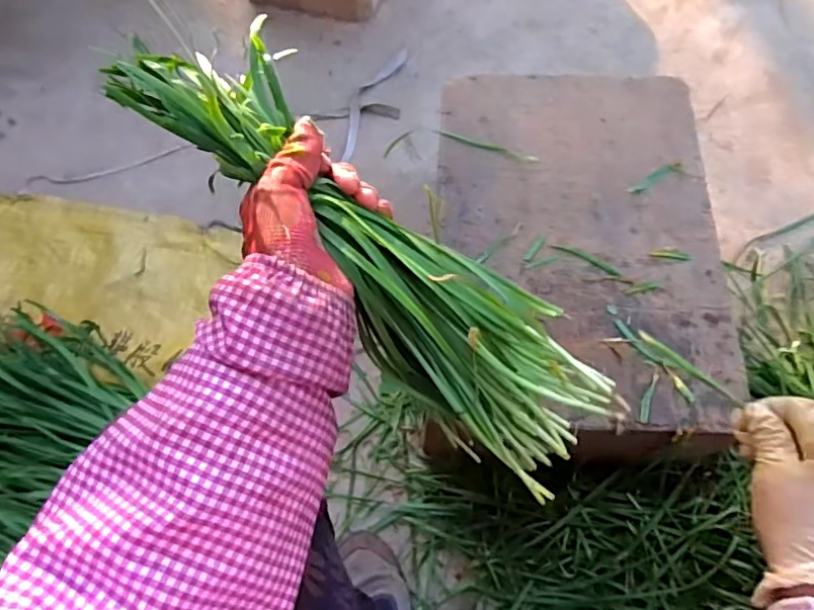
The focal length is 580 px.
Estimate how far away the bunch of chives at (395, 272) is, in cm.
35.9
